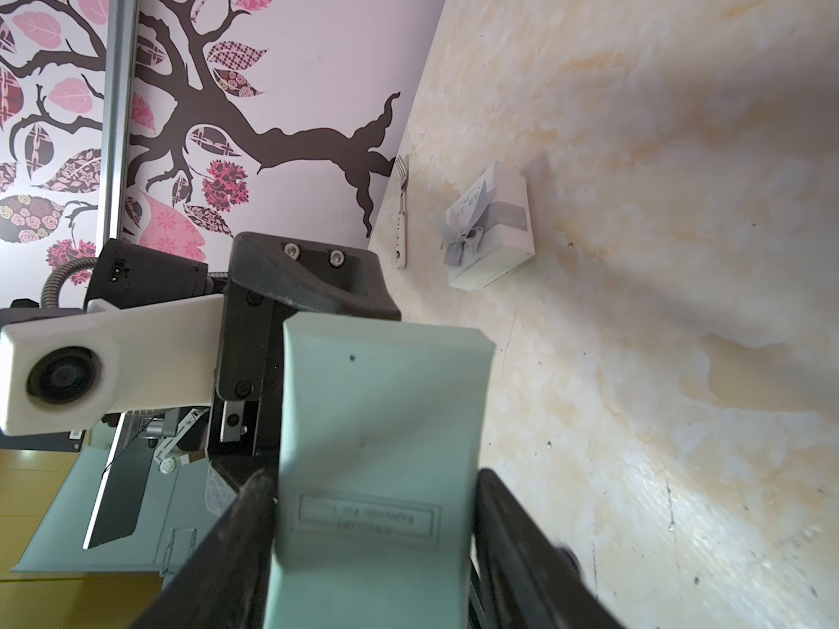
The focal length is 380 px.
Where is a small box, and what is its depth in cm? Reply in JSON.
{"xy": [486, 218], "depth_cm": 29.4}
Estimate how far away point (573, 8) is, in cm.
30.7
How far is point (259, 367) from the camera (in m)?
0.17
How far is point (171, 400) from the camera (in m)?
0.16
